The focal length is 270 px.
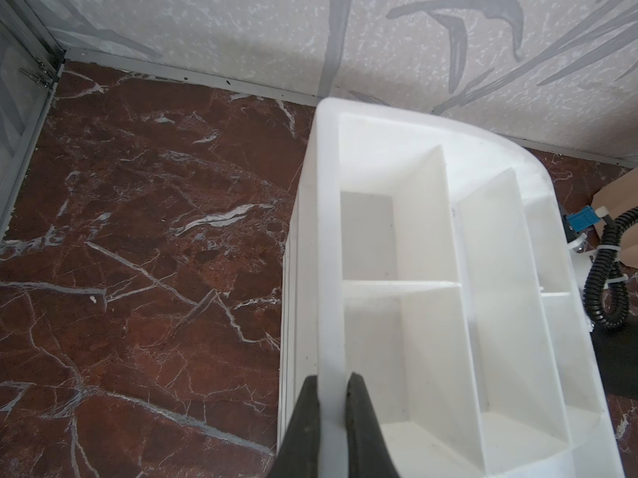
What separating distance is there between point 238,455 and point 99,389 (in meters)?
0.16

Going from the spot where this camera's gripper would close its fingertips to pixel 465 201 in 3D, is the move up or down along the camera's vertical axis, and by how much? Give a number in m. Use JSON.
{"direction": "up", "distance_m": 0.072}

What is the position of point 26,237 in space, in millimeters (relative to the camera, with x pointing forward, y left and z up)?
(316, 321, 2)

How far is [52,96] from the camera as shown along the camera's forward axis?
36.4 centimetres

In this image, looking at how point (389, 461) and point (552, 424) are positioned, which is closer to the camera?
point (389, 461)

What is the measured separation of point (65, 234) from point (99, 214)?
3.8 cm

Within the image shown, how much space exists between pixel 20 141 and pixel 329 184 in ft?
1.50

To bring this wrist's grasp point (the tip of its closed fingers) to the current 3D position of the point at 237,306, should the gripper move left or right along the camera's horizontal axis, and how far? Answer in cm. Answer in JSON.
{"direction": "left", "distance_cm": 10.3}

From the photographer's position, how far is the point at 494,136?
0.12 meters

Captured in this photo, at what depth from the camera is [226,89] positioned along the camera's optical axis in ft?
1.34

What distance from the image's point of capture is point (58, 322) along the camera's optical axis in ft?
0.99

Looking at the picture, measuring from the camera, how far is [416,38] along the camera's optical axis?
35.9 cm

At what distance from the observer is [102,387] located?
292mm

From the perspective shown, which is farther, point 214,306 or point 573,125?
point 573,125

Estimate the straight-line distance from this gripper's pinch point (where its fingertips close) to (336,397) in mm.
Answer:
18

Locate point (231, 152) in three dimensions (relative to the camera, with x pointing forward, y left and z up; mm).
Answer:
(384, 122, 114)

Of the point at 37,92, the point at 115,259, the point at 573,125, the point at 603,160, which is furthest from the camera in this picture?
the point at 603,160

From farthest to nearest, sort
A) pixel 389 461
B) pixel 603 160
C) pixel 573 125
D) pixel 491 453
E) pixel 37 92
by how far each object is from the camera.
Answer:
pixel 603 160
pixel 573 125
pixel 37 92
pixel 491 453
pixel 389 461

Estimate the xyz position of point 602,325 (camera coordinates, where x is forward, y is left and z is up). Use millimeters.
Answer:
(186, -211, -60)

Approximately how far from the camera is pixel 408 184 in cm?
14.8

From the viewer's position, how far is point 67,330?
30.0 centimetres

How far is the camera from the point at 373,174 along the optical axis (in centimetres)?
14.5

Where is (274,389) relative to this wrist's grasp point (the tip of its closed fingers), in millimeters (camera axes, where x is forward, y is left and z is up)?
(222, 57, -114)

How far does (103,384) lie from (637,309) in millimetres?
803

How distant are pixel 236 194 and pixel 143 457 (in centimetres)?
28.4

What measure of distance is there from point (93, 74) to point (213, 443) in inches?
18.14

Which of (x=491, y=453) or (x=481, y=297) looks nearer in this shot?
(x=491, y=453)
